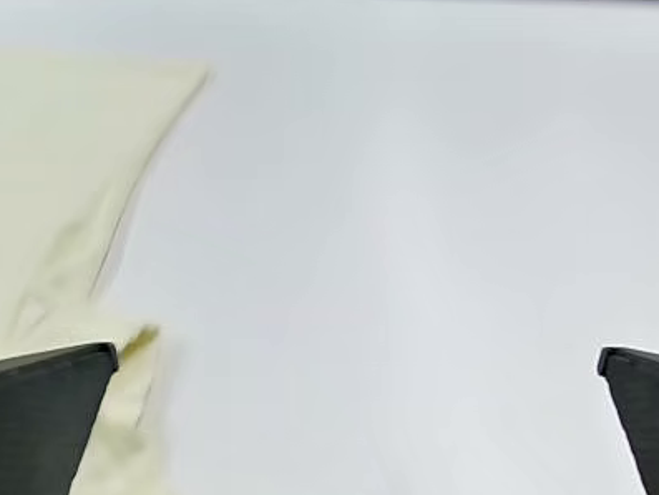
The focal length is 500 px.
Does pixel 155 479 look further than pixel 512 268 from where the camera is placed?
No

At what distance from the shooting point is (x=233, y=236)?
237 mm

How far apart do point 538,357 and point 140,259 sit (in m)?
0.171

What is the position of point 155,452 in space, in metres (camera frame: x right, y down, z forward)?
(-0.056, 0.065, 0.156)

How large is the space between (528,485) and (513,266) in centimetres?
10.4

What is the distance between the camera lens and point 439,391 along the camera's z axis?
175 mm

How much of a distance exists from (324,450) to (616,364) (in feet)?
0.322

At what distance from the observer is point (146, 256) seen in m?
0.227

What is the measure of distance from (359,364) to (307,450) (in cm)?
3.9

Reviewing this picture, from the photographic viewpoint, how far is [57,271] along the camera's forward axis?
0.719 feet

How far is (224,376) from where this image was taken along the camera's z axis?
17.9cm

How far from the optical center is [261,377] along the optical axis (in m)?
0.179

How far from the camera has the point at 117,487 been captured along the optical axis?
0.485 feet

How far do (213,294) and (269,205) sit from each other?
0.206ft

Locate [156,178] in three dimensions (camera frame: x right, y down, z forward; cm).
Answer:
(-8.7, -3.3, 26.9)

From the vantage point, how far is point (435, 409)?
169 mm

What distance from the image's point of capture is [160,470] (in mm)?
152

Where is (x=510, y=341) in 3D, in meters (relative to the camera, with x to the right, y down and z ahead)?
(0.072, 0.037, 0.193)

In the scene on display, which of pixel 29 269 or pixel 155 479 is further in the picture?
pixel 29 269

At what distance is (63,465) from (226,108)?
26.6 cm
